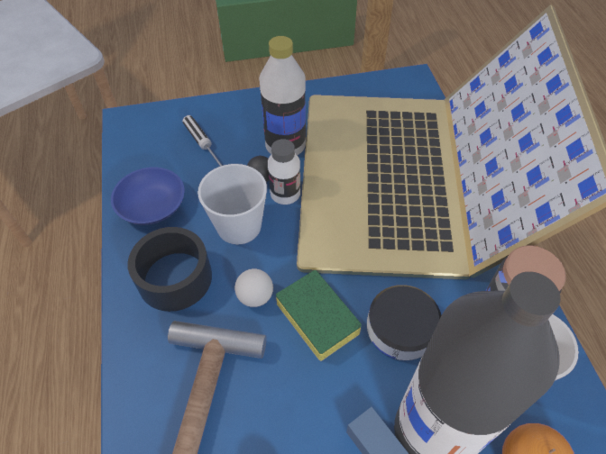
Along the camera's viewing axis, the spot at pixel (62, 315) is 1.442 meters out.
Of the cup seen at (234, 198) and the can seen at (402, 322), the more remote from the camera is the cup.
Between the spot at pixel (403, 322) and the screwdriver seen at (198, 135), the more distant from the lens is the screwdriver seen at (198, 135).
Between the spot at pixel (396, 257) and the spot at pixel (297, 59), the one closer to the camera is the spot at pixel (396, 257).
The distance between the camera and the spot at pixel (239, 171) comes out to 0.696 meters.
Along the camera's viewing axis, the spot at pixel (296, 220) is 0.737 meters out.
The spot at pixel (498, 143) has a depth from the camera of 0.709 meters.
